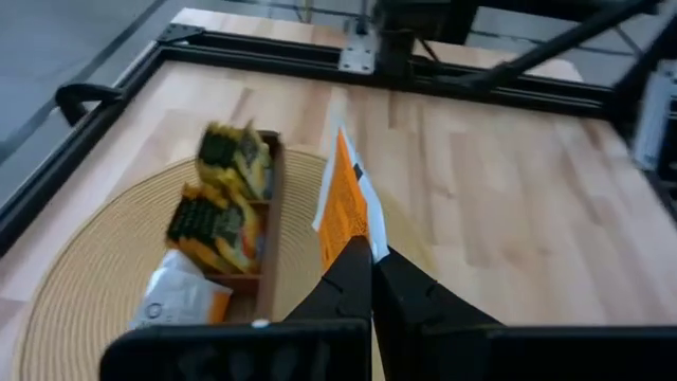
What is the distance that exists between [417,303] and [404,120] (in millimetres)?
460

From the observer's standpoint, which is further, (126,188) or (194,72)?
(194,72)

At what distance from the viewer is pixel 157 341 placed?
3.6cm

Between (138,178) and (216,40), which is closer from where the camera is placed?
(138,178)

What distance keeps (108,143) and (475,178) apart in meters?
0.463

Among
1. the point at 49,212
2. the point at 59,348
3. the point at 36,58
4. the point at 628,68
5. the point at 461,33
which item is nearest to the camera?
the point at 59,348

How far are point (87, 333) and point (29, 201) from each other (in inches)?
6.25

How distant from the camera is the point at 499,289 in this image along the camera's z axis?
1.131ft

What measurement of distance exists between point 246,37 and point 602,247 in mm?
586

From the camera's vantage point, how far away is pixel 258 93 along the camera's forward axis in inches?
20.03

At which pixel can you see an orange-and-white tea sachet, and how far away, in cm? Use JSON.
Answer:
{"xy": [345, 206], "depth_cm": 11.0}

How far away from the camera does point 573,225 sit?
405 millimetres

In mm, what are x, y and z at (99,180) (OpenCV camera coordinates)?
(-272, -15, 383)

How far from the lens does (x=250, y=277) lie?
276 millimetres

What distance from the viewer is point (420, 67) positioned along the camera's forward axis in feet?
1.827

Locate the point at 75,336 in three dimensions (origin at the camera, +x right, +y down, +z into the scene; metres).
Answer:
(-0.220, 0.118, 0.280)

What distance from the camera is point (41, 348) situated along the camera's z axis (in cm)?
27.2

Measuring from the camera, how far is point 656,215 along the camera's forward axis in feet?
1.403
